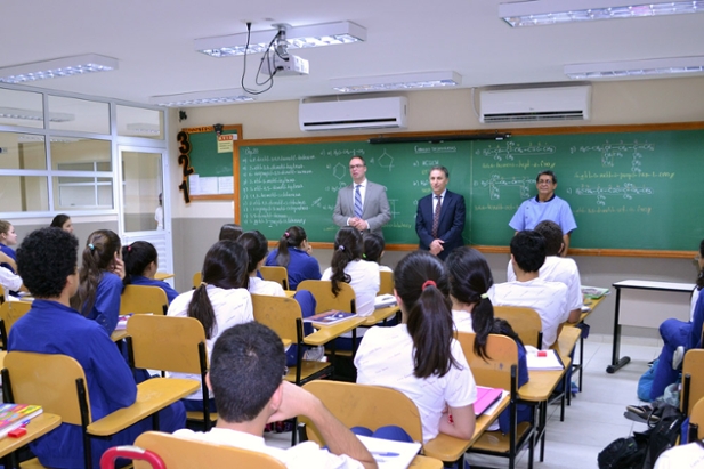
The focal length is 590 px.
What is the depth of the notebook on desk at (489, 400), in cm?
215.0
